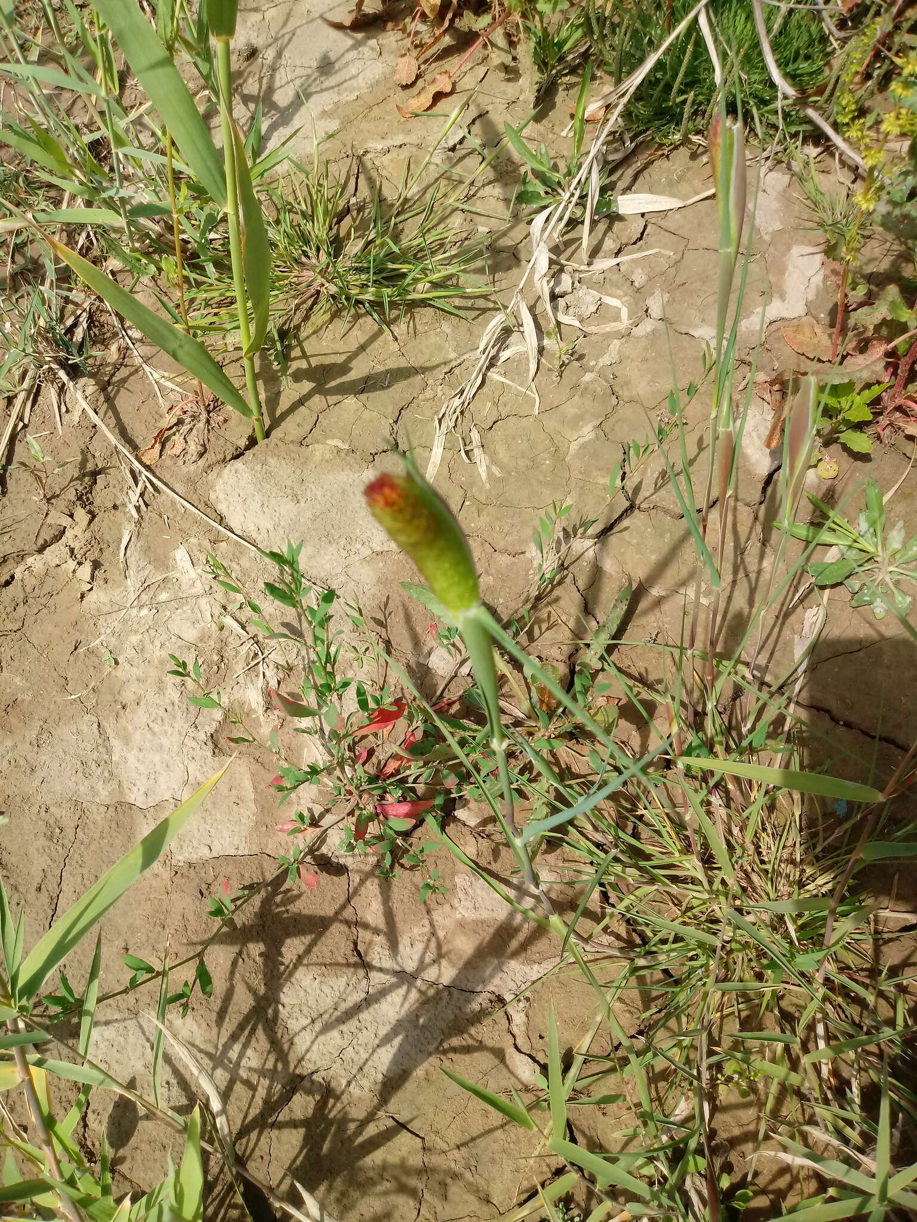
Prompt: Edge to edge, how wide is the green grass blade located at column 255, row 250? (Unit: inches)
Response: Roughly 0.5in

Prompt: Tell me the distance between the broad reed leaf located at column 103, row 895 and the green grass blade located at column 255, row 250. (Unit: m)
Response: Roughly 0.278m

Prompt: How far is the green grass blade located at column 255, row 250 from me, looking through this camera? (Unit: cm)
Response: Roughly 41.1cm

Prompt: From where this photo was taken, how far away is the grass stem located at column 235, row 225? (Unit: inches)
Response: Roughly 15.1in

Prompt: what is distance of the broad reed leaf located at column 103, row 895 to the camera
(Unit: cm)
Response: Roughly 29.4cm

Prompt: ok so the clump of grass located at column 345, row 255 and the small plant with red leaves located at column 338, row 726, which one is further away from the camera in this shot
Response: The clump of grass

